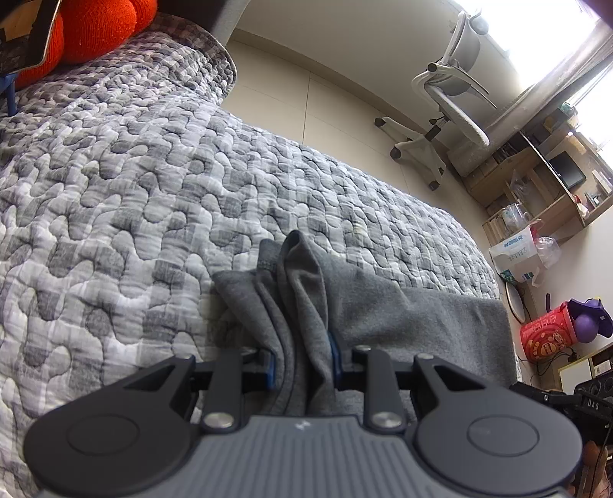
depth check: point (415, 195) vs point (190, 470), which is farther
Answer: point (415, 195)
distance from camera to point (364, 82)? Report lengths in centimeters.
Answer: around 167.8 cm
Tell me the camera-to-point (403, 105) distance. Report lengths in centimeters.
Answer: around 178.0 cm
